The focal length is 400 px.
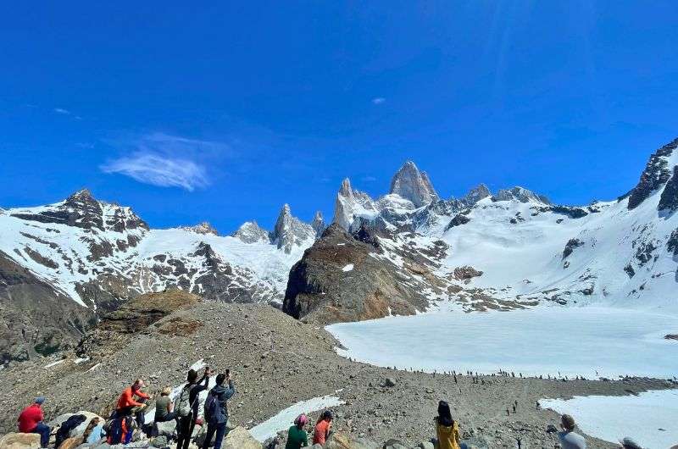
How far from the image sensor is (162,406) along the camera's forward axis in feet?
49.5

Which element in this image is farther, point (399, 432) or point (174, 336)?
point (174, 336)

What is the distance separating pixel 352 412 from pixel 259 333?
16784mm

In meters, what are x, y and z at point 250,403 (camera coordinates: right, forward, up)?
(-5.62, 25.08, -11.38)

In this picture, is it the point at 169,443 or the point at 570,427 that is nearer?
the point at 570,427

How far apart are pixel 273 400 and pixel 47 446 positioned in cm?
1220

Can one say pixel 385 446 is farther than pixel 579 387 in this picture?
No

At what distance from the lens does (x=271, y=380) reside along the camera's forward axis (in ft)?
90.9

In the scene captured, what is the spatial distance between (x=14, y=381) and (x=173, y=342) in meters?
13.3

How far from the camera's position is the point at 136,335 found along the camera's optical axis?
36562 mm

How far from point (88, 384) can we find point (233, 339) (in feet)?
35.3

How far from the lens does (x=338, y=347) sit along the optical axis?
4853cm

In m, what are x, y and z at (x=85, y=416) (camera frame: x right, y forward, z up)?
(-11.74, 18.28, -8.88)

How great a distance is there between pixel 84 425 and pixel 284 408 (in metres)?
10.3

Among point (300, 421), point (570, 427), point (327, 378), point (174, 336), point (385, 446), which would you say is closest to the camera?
point (570, 427)

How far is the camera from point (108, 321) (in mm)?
40594

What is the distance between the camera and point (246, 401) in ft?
83.3

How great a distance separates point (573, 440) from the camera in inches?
366

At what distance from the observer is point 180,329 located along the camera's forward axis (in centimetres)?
3566

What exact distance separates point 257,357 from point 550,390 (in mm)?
22360

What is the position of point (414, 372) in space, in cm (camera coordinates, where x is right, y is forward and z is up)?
(667, 3516, -1316)

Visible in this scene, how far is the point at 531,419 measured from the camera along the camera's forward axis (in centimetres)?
2177

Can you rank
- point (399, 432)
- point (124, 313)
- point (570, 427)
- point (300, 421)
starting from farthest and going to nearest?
point (124, 313)
point (399, 432)
point (300, 421)
point (570, 427)
